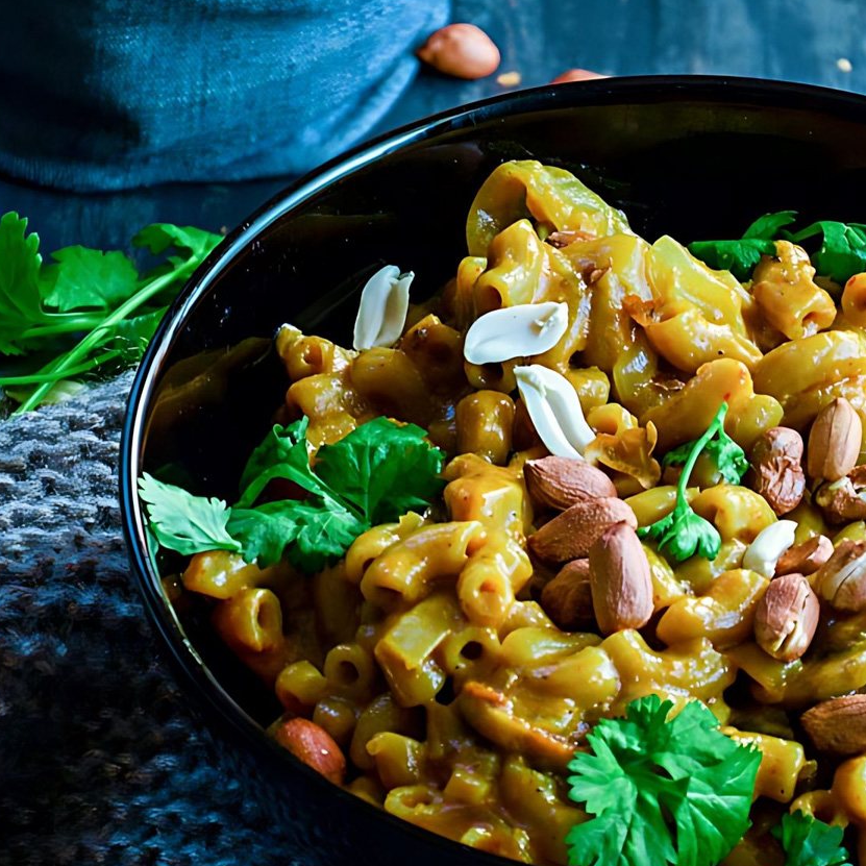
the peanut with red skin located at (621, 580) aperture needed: 0.3 in.
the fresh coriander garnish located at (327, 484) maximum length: 1.7 in.
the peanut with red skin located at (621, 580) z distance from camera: 14.4 in.
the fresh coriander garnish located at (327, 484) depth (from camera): 15.5 in.
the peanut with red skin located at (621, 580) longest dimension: 0.6 in.
